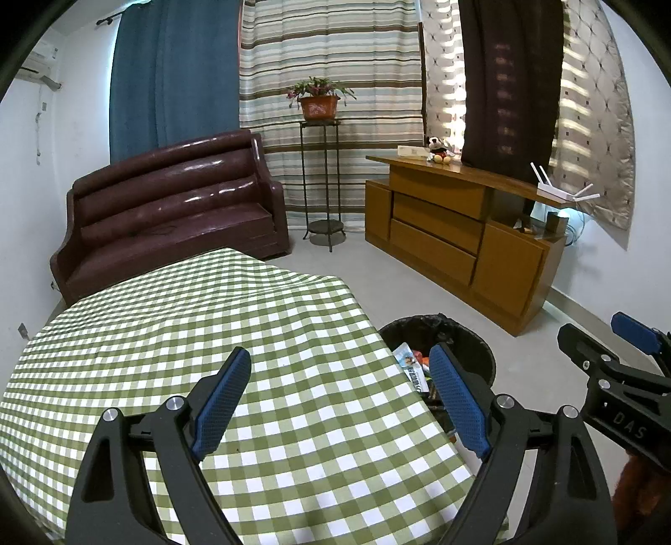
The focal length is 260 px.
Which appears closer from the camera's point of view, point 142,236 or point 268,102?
point 142,236

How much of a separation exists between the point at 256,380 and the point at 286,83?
2320 millimetres

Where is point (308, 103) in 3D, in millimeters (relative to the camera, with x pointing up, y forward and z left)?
(1191, 1404, 209)

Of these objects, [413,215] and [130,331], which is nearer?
[130,331]

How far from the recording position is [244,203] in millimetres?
1895

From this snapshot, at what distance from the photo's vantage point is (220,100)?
64.54 inches

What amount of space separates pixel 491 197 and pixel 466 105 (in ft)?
2.781

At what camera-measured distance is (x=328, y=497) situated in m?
0.154

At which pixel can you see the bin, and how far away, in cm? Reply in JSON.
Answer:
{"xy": [469, 335], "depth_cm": 43.0}

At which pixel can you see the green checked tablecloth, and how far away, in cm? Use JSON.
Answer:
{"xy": [209, 318], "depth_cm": 35.1}

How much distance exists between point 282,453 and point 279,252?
5.630 ft

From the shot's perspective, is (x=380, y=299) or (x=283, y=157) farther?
(x=283, y=157)

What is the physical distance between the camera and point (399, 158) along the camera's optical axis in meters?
1.480

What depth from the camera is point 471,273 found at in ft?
3.920

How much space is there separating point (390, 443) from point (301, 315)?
0.698 ft

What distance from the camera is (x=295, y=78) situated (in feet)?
5.406

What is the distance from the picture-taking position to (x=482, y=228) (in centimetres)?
105.2

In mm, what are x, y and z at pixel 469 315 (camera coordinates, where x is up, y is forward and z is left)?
(-174, 1211, -680)

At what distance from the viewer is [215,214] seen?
1.727 m
